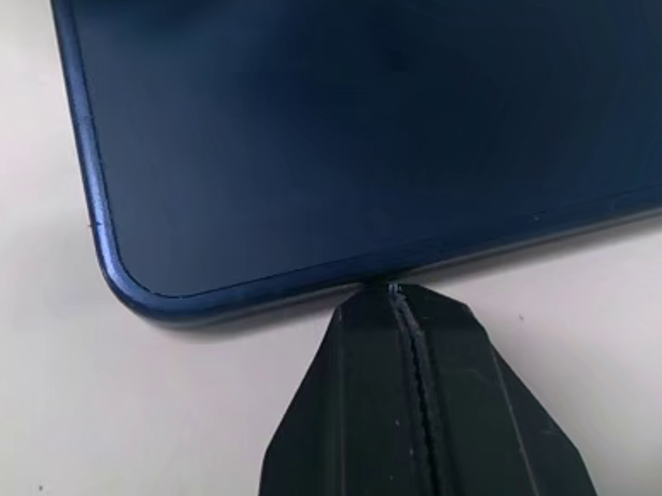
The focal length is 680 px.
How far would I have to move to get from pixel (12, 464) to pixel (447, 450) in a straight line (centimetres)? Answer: It comes to 6.7 centimetres.
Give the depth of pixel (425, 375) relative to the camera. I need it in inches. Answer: Looks like 2.7 inches.
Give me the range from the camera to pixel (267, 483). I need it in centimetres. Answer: The depth is 6.3 centimetres.
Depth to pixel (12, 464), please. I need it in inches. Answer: Roughly 3.8 inches.
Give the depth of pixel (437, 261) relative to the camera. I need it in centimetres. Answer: I'd say 9.3 centimetres.
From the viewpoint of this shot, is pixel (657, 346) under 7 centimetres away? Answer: No
